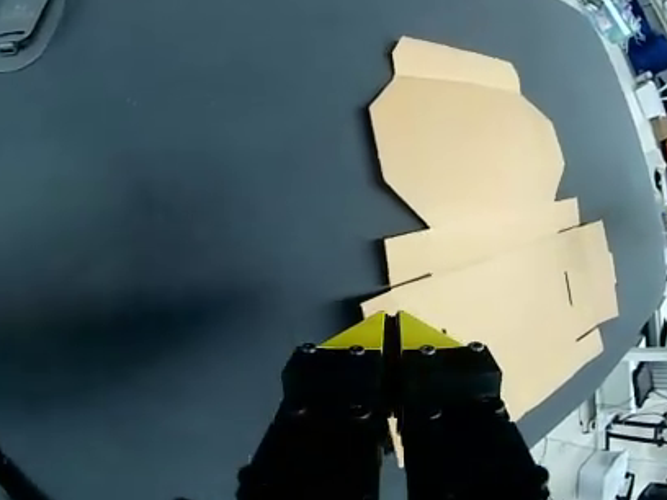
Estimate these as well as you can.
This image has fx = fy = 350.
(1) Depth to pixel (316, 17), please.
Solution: 0.249 m
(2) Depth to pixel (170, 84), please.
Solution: 0.206 m
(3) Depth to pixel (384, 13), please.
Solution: 0.275 m
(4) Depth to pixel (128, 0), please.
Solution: 0.190 m
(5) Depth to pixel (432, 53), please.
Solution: 0.284 m
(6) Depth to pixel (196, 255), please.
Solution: 0.209 m
